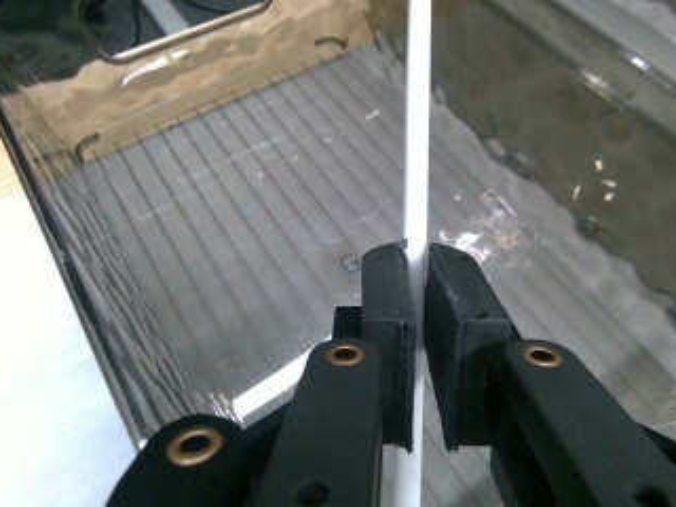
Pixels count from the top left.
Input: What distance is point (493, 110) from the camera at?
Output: 7.5 in.
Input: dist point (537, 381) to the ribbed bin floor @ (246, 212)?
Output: 6.4 in.
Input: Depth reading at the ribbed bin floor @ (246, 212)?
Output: 8.1 in.
